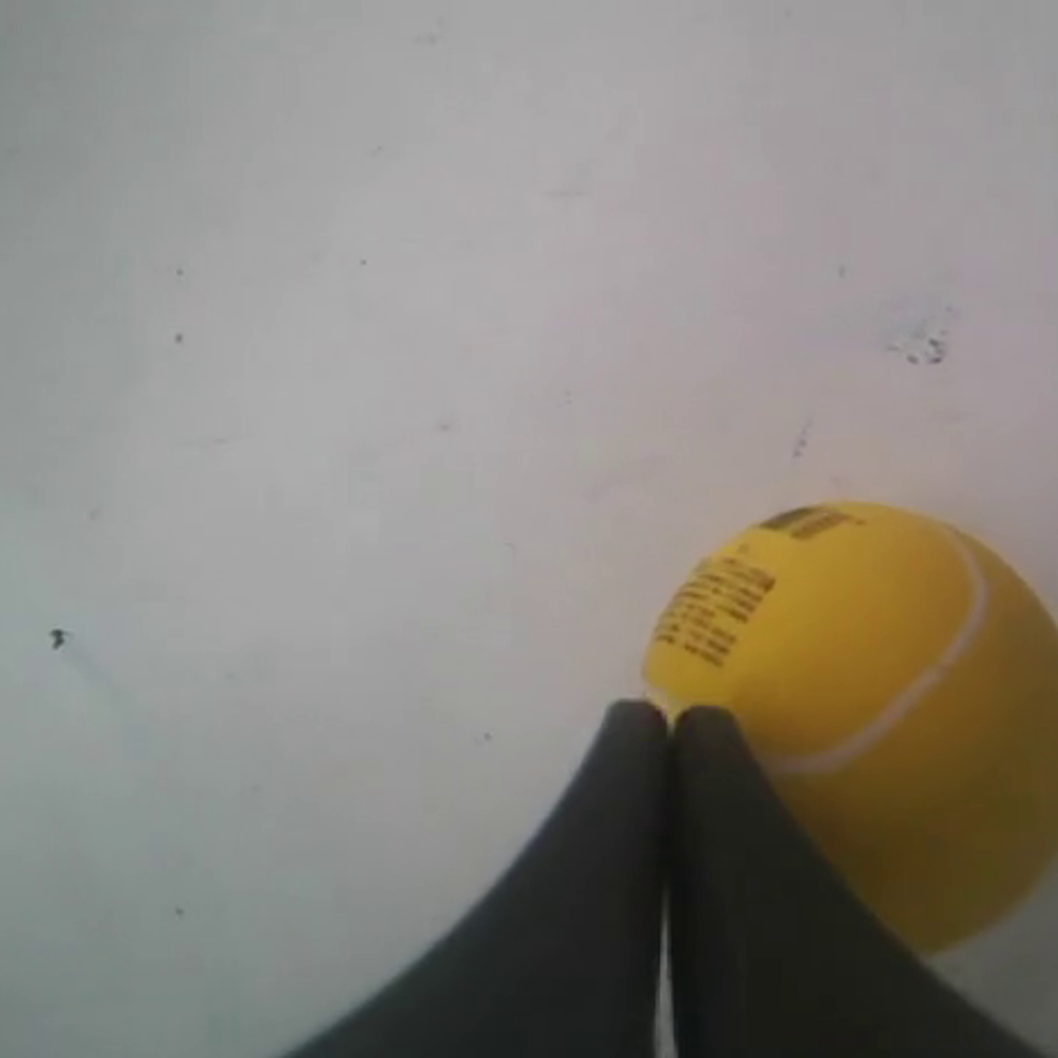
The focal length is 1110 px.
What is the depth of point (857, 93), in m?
0.190
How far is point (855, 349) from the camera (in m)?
0.187
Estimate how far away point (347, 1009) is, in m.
0.195
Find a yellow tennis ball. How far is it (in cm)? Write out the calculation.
Position in the image: (891, 672)
Endpoints: (736, 539), (1054, 851)
Size in pixels = sqrt((1054 - 736)^2 + (851 - 539)^2) = 445 px
Physical size ≈ 5.3 cm
Distance = focal length * physical size / size in pixels = 1110 * 5.3 / 445 = 13.2 cm
